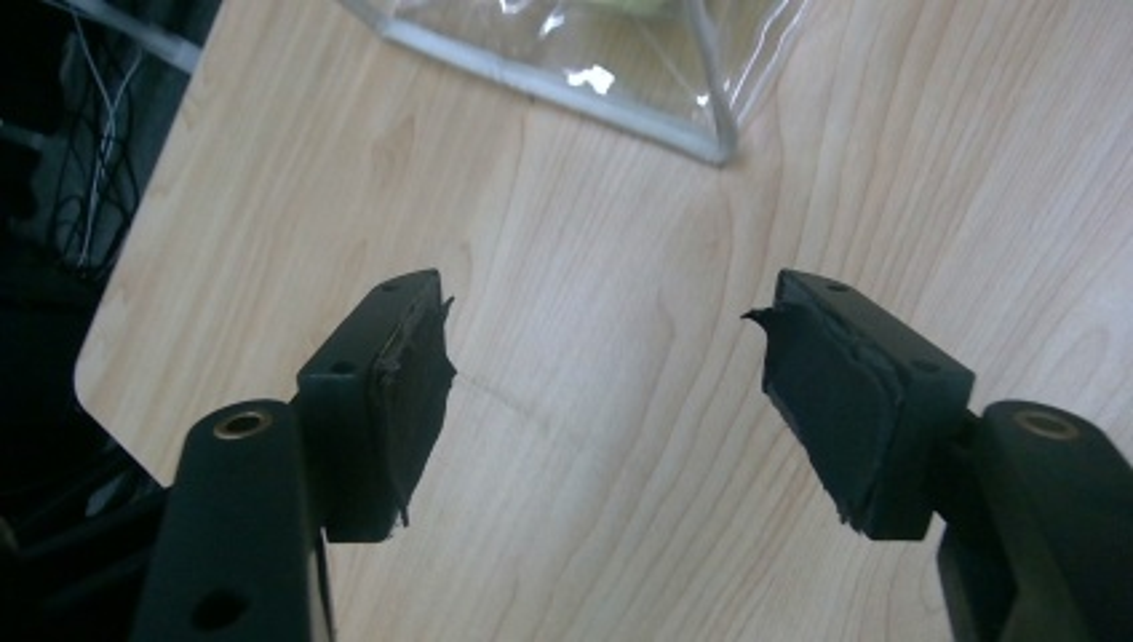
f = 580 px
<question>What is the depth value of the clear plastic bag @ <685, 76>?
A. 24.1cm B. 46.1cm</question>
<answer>A</answer>
